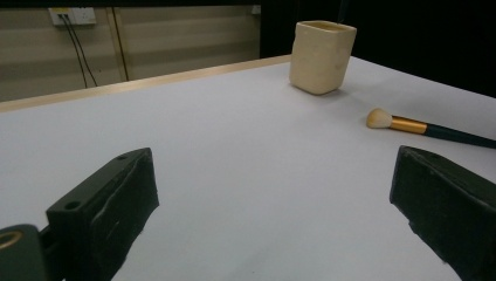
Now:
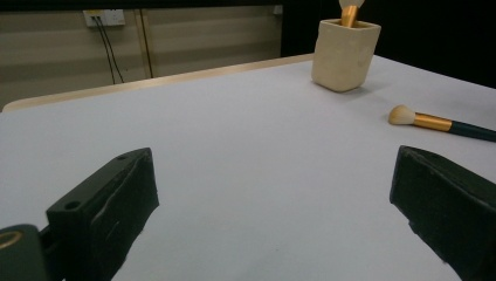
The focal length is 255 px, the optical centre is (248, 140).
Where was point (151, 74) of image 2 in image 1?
[126, 76]
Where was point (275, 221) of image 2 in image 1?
[253, 238]
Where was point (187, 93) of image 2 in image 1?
[160, 97]
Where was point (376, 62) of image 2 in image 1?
[352, 64]
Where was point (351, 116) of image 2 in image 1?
[330, 120]
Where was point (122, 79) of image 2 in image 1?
[95, 81]
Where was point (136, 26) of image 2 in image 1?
[108, 25]
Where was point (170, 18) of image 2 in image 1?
[144, 17]
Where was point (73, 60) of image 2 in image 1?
[39, 61]
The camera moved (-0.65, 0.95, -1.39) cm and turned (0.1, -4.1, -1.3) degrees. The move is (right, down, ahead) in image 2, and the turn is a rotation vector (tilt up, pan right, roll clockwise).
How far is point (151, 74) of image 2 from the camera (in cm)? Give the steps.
In image 1: (126, 76)
Lens distortion: small
Corrected for the turn = (126, 76) rotated by (-0.1, 4.1, 1.3) degrees = (149, 76)
Shift in x = 149 - 151 = -2 px, too small to triangulate
Depth by eye ~ 151.0 cm
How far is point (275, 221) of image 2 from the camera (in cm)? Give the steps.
In image 1: (253, 238)
Lens distortion: small
Corrected for the turn = (253, 238) rotated by (-0.1, 4.1, 1.3) degrees = (269, 239)
Shift in y = 239 - 221 = 18 px
Pixels from centre = 239 - 140 = 99 px
Depth = (focal length * move down - pixels from centre * move ahead) / shift = (255 * 0.95 - 99 * (-1.39)) / 18 = (242.25 - (-137.61)) / 18 = 379.86 / 18 = 21.1 cm
